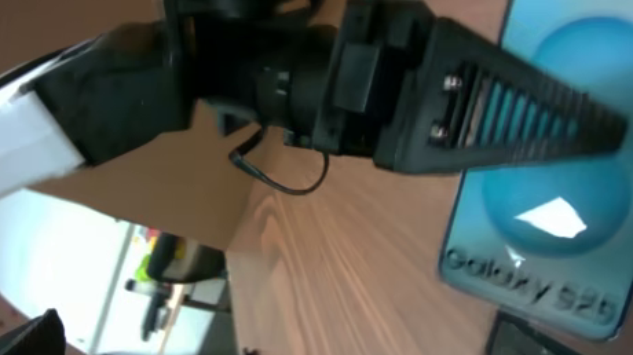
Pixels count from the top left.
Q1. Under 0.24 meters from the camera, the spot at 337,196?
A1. no

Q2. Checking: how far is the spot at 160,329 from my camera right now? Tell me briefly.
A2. Its depth is about 2.465 meters.

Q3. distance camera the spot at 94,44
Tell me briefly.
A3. The camera is 0.216 meters from the spot at 94,44.

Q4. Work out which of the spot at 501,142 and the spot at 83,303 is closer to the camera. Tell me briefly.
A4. It looks like the spot at 501,142 is nearer.

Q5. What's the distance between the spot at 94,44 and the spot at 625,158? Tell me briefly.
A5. They're about 0.237 meters apart.

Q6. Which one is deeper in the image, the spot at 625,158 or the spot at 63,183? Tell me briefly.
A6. Looks like the spot at 63,183.

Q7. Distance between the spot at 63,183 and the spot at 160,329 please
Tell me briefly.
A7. Best guess: 1.880 meters.

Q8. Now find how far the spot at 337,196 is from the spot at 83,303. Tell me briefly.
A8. The distance is about 2.608 meters.

